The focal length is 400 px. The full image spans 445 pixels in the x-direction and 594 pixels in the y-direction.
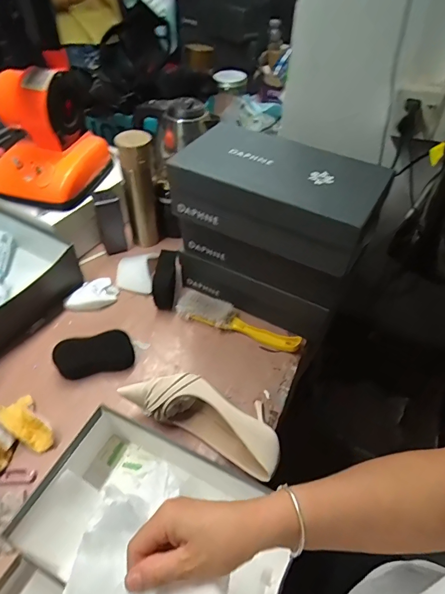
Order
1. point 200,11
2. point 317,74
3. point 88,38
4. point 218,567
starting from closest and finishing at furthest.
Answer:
point 218,567
point 317,74
point 200,11
point 88,38

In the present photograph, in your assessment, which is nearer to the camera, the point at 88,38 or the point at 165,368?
the point at 165,368

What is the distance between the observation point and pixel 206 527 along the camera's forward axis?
32.9cm

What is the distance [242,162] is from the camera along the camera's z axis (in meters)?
0.586

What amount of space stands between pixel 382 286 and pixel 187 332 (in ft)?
1.843

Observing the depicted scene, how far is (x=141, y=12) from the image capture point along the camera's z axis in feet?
4.485

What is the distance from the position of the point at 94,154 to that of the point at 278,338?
52.8cm

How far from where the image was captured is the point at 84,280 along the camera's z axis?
806 mm

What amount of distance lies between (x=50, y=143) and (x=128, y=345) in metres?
0.418

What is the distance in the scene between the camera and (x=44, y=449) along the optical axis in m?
0.573

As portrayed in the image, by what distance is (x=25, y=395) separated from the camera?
632mm

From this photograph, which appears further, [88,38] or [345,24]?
[88,38]

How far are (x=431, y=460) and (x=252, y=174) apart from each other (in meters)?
0.407

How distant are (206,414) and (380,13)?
718mm

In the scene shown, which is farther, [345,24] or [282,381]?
[345,24]

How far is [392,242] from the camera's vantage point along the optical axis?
900 millimetres

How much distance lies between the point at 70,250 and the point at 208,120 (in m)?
0.419

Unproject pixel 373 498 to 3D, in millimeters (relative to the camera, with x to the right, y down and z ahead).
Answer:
(136, 181, 357)

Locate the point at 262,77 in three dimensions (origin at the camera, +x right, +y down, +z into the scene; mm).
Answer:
(118, -649, 1174)

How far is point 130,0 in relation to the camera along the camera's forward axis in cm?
144.2

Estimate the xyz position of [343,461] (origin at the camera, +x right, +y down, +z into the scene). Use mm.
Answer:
(250, 342, 824)

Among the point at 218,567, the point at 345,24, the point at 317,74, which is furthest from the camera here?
the point at 317,74

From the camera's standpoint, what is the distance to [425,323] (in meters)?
1.025
